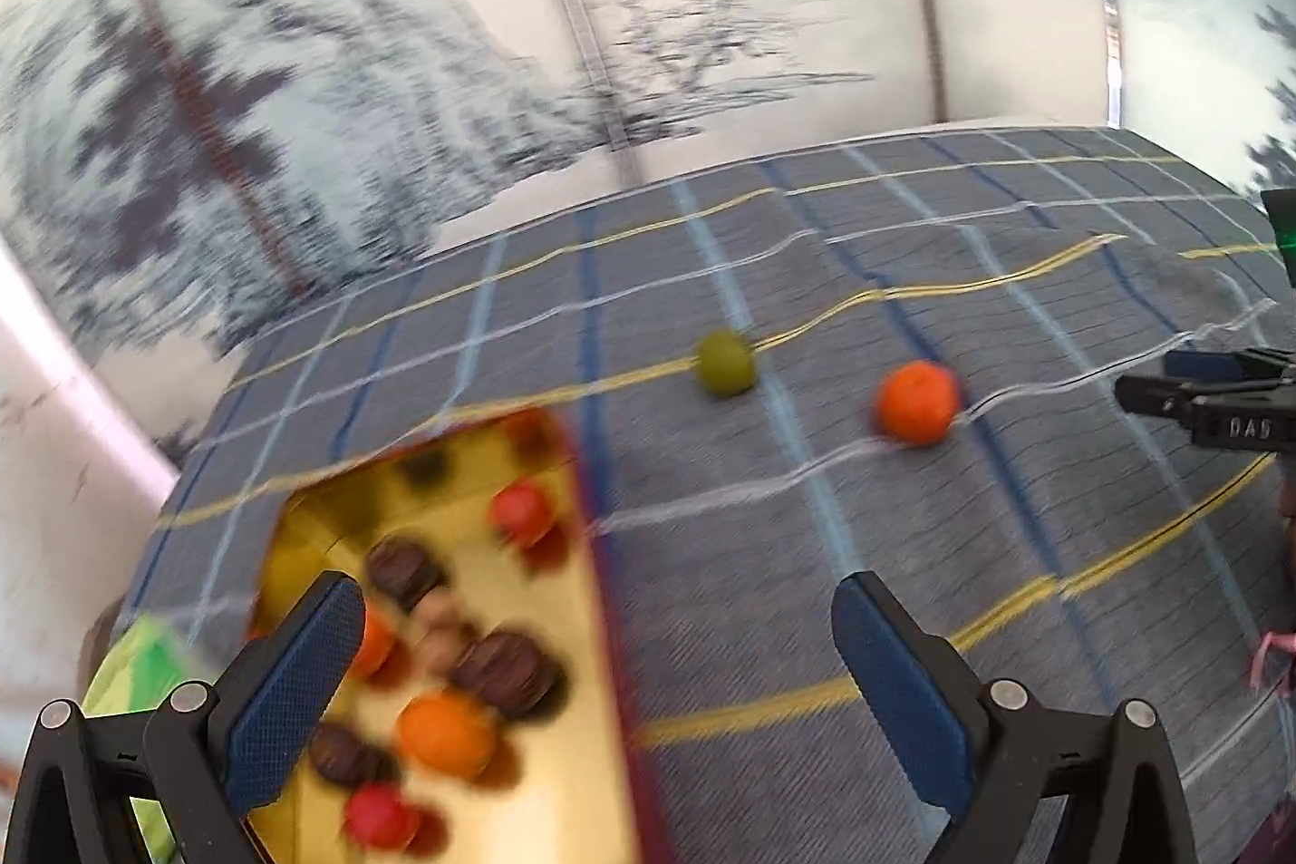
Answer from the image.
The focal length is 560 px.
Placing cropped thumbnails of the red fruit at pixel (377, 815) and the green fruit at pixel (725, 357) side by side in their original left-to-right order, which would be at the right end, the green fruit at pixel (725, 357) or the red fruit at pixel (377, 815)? the green fruit
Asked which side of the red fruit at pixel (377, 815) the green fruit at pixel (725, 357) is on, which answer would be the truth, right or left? right
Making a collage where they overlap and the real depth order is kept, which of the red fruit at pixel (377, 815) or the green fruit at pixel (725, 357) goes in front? the red fruit
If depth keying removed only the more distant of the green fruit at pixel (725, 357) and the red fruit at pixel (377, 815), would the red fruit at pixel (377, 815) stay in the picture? yes
